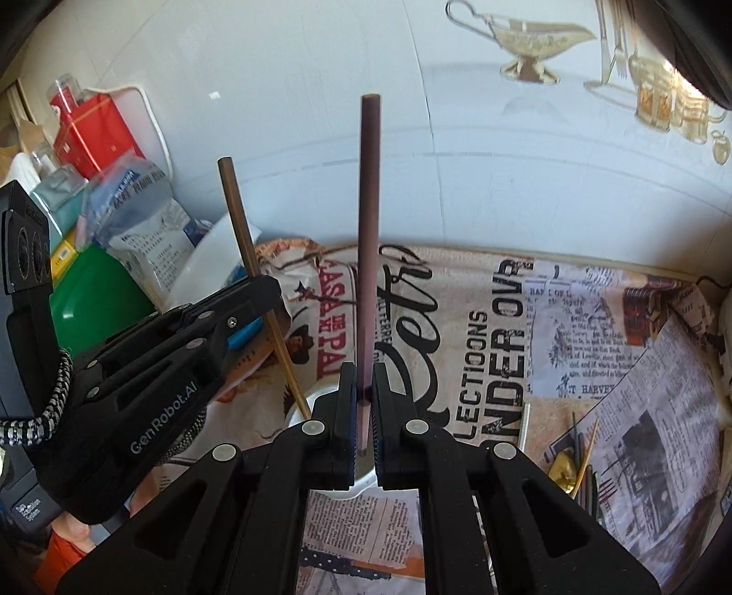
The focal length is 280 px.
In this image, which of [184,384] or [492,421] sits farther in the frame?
[492,421]

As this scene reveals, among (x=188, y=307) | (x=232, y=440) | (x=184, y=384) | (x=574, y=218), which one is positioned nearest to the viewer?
(x=184, y=384)

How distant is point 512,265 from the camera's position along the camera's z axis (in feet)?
0.924

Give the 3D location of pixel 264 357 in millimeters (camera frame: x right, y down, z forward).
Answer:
(-116, 68, 331)

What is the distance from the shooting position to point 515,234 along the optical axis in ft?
0.950

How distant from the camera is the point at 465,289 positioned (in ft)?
1.131

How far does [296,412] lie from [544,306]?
0.305m

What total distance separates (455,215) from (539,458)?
0.276 meters

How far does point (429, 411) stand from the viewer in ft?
0.884

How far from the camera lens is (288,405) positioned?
12.38 inches

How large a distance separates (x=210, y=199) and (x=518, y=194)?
1.376ft

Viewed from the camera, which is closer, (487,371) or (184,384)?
(184,384)

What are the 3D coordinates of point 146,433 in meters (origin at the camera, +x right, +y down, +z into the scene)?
(-0.061, 0.037, 0.058)

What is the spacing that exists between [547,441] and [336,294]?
325mm

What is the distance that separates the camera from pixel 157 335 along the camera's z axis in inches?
4.75

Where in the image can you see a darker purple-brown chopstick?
(369, 229)

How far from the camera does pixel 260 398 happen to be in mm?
328

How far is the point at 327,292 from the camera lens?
403 mm

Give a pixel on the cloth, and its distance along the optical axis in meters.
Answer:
(595,366), 0.231 meters
